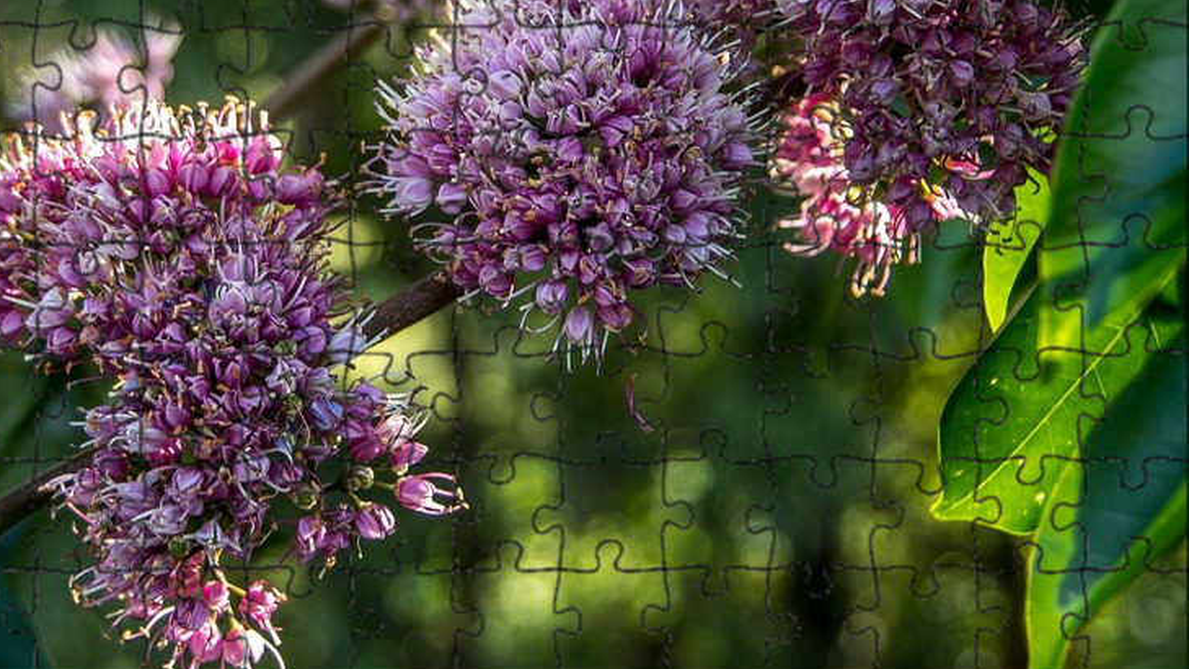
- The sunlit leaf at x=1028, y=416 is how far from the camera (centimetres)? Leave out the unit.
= 36.2
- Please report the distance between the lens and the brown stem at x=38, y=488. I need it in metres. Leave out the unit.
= 0.340
